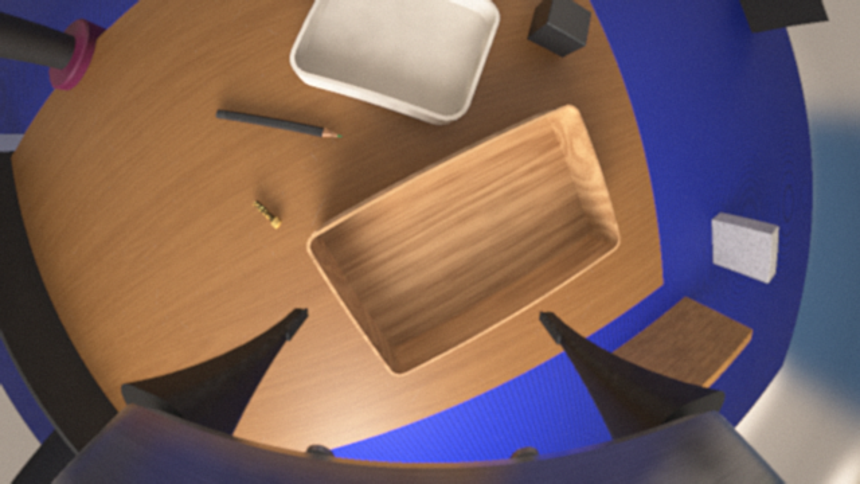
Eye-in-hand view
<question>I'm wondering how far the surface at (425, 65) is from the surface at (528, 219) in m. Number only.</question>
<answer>0.168</answer>
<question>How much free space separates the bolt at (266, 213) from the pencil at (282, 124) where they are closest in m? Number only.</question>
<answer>0.063</answer>
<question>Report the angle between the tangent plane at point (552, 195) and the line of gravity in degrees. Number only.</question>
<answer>90</answer>
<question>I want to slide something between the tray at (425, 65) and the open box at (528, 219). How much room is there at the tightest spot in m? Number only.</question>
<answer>0.025</answer>
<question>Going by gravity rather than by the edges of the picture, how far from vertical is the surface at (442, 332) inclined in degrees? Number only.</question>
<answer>0</answer>
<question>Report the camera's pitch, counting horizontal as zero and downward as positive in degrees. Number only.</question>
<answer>74</answer>
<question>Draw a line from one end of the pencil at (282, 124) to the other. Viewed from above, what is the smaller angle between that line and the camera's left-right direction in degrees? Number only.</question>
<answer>15</answer>
